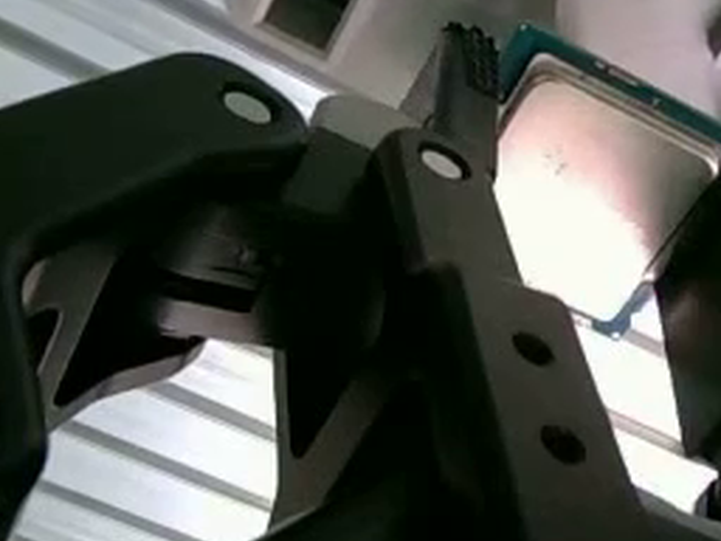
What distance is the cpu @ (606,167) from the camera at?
Maybe 15.0 centimetres.

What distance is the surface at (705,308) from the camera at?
Maybe 14.4 centimetres.

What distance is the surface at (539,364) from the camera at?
Maybe 8.9 centimetres.

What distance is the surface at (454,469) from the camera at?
Maybe 8.0 centimetres.

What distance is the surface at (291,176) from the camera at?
Maybe 11.2 centimetres.

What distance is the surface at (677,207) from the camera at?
Maybe 15.0 centimetres.

